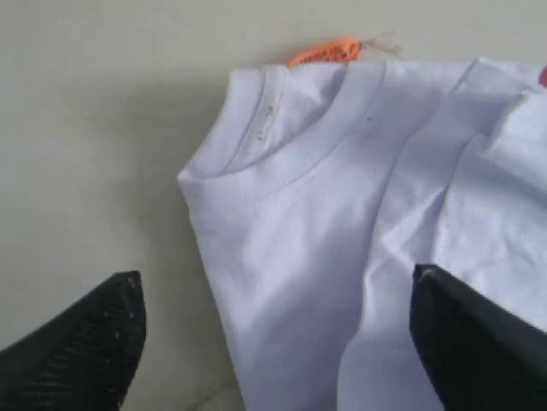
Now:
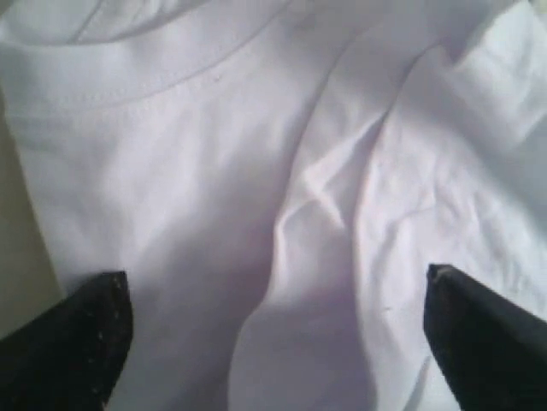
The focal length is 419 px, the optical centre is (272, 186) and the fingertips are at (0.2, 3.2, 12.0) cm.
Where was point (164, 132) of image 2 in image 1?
[280, 217]
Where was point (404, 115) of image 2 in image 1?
[463, 187]
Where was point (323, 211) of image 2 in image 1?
[400, 266]
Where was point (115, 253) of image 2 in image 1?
[252, 298]
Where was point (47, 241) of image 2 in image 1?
[212, 292]
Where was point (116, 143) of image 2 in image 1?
[250, 227]
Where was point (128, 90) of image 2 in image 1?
[256, 194]
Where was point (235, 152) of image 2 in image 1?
[330, 226]
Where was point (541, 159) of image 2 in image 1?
out of view
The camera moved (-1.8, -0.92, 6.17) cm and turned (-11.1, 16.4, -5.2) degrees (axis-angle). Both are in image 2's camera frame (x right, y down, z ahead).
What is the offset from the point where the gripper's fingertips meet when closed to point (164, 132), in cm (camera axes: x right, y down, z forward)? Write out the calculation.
Match in image 1: (280, 217)
Lens distortion: small
Corrected for the turn = (280, 217) rotated by (11.1, -16.4, 5.2) degrees = (158, 130)
Parallax in x = 158 - 164 = -6 px, too small to triangulate
Depth by eye: about 12.2 cm
Right of the camera = (x - centre x) * depth / focal length = (164 - 272) * 12.2 / 419 = -3.1 cm
Down from the camera = (y - centre y) * depth / focal length = (132 - 186) * 12.2 / 419 = -1.6 cm
Offset = (right, down, depth) - fingertips = (-3.1, -1.6, 12.2) - (0.2, 3.2, 12.0) = (-3.3, -4.8, 0.2) cm
Between the fingers? no
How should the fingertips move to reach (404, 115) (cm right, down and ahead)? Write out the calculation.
Match in image 1: (463, 187)
Lens distortion: small
Corrected for the turn = (463, 187) rotated by (11.1, -16.4, 5.2) degrees = (336, 119)
Parallax in x = 336 - 404 = -68 px
Pixels from centre = 336 - 272 = 64 px
Depth = (focal length * move right - pixels from centre * move ahead) / parallax = (419 * (-1.8) - 64 * 6.17) / (-68) = (-754.2 - 394.88) / (-68) = -1149.08 / (-68) = 16.9 cm
Right of the camera = (x - centre x) * depth / focal length = (404 - 272) * 16.9 / 419 = 5.3 cm
Down from the camera = (y - centre y) * depth / focal length = (115 - 186) * 16.9 / 419 = -2.9 cm
Offset = (right, down, depth) - fingertips = (5.3, -2.9, 16.9) - (0.2, 3.2, 12.0) = (5.1, -6.1, 4.9) cm
Between the fingers? no
